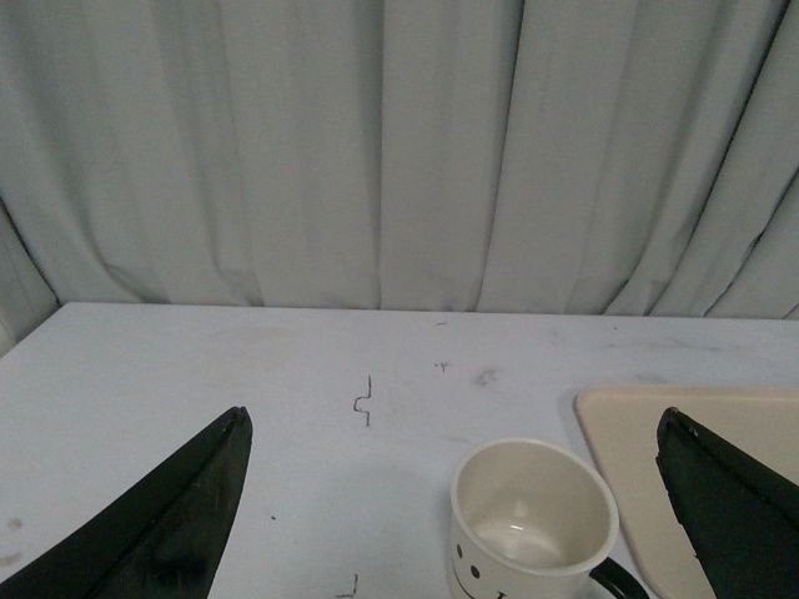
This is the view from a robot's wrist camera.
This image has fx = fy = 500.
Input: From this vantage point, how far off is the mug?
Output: 14.3 inches
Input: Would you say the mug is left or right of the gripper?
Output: right
